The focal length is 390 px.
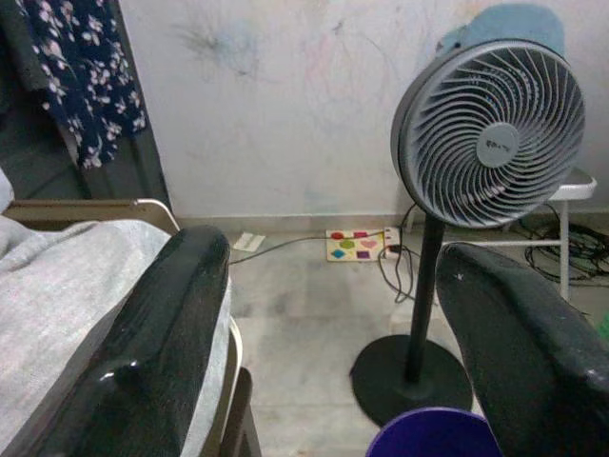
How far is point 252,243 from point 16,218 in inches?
44.31

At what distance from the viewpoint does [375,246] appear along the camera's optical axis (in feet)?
4.720

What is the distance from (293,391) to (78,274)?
32.51 inches

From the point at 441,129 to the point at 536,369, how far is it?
523 mm

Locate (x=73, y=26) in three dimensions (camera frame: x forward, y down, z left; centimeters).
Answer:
(86.4, -45.5, 52.1)

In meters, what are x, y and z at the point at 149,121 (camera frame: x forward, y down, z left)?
(1.313, -0.366, 0.530)

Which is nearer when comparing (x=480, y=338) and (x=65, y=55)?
(x=480, y=338)

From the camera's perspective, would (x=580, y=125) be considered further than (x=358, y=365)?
No

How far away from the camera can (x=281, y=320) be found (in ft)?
3.791

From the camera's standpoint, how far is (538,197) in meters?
0.578

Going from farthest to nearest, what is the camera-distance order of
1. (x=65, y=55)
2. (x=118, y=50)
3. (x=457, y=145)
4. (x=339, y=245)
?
(x=339, y=245)
(x=118, y=50)
(x=65, y=55)
(x=457, y=145)

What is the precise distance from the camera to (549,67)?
0.515 meters

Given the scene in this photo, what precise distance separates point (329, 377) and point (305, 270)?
421 mm

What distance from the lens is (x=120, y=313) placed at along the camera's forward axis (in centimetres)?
6.5

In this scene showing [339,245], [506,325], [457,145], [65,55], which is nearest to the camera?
[506,325]

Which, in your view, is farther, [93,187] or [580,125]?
[93,187]

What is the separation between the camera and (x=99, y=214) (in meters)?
0.346

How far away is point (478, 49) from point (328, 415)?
807 millimetres

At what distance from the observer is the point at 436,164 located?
1.828 ft

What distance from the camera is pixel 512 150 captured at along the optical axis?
0.547m

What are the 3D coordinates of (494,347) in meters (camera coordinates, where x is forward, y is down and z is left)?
(0.075, 0.023, -0.036)

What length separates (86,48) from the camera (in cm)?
90.4

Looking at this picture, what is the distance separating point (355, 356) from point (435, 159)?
662mm
